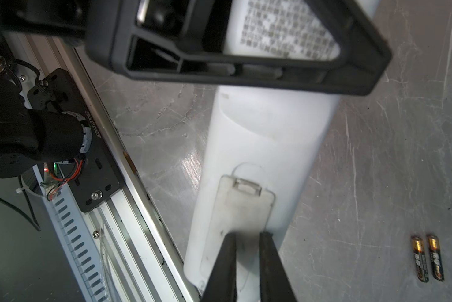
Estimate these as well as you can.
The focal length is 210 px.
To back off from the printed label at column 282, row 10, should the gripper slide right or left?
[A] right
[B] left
B
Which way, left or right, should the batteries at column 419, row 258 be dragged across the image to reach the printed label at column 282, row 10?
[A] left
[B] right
A
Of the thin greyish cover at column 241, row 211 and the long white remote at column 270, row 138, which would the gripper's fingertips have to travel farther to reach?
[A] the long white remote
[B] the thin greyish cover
A
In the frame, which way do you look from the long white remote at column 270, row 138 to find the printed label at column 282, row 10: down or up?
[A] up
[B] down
A
